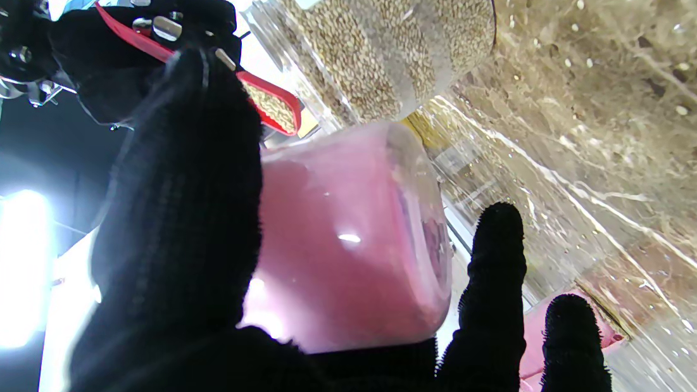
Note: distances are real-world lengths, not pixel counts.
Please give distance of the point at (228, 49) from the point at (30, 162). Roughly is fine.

301 cm

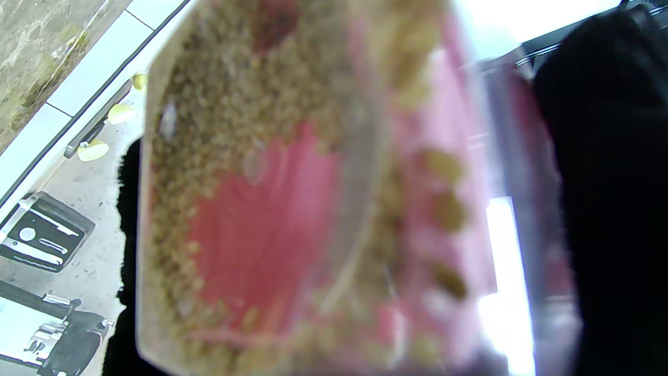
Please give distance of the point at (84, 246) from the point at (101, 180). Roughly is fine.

12 cm

